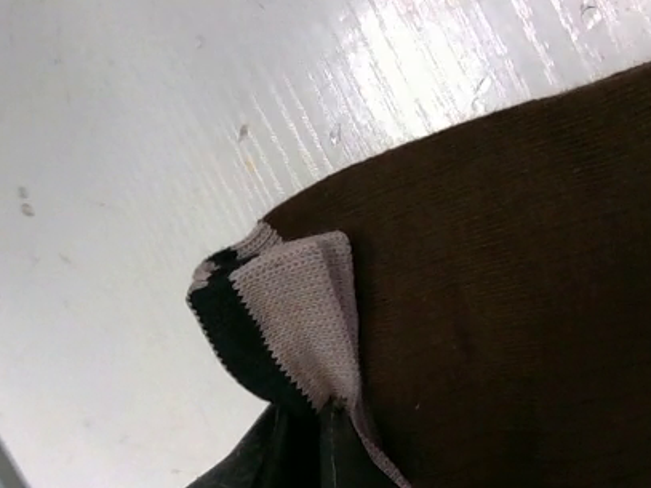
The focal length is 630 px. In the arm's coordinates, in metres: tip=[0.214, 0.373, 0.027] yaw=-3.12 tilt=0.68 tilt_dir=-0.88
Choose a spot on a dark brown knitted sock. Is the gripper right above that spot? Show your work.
Dark brown knitted sock: pixel (592, 264)
Spot straight below the gripper: (323, 401)
Error right in the image: about 0.057 m
Error up in the image: about 0.042 m
Image right, in the arm's axes = (cos(yaw), sin(yaw)) = (cos(-3.12), sin(-3.12)) = (-1.000, -0.022)
Image up, in the arm's axes = (-sin(yaw), cos(yaw)) = (0.022, -1.000)
Move = error right * image right + error up * image up = 0.057 * (-1.000, -0.022) + 0.042 * (0.022, -1.000) = (-0.056, -0.043) m
New position = tip + move = (0.214, 0.373) + (-0.056, -0.043) = (0.158, 0.330) m
Length of the move = sqrt((-0.056)^2 + (-0.043)^2) = 0.071 m
Lined up (within 0.02 m)? 0.071 >= 0.02, so no
